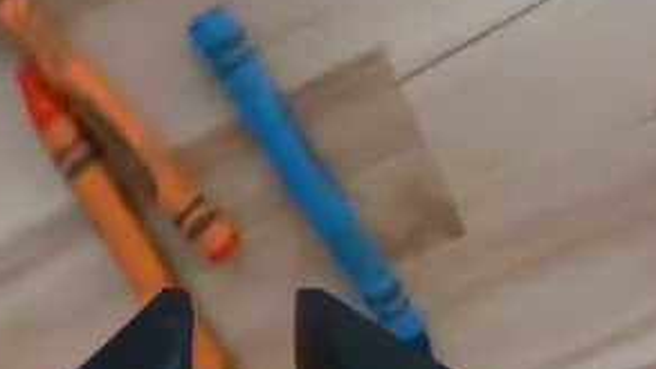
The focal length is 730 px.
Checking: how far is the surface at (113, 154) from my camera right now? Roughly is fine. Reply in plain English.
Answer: Roughly 6 in from the viewpoint.
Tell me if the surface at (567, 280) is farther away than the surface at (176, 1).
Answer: Yes.
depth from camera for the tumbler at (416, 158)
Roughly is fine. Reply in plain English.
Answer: This image doesn't seem to have a tumbler in it.
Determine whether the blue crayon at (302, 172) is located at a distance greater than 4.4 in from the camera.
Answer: Yes.
